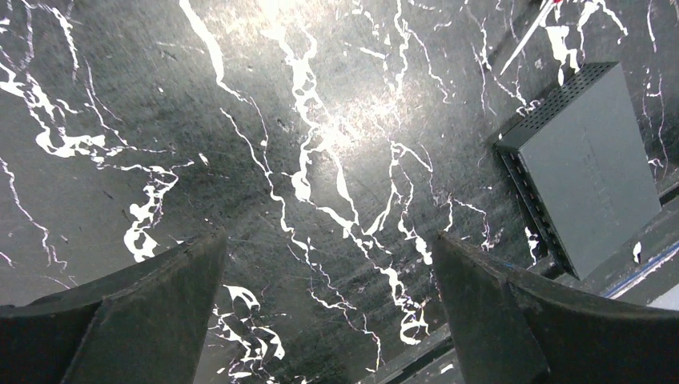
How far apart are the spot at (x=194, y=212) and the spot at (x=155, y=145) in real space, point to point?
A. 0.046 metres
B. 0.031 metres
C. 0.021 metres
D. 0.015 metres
A
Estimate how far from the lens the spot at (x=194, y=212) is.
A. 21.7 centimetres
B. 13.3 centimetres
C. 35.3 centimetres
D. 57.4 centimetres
A
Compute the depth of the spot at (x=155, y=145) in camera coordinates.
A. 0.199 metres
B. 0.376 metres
A
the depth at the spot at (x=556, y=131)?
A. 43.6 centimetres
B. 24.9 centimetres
B
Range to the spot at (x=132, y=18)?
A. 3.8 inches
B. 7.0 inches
B
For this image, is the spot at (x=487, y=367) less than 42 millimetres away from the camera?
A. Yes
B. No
B
